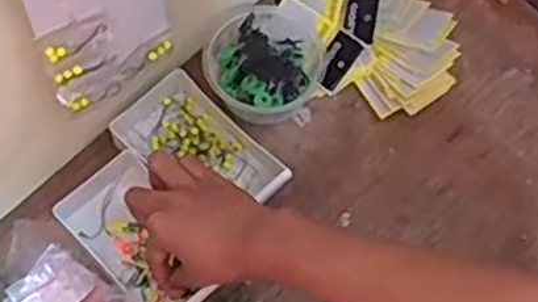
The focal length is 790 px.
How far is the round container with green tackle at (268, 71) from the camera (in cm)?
70.1
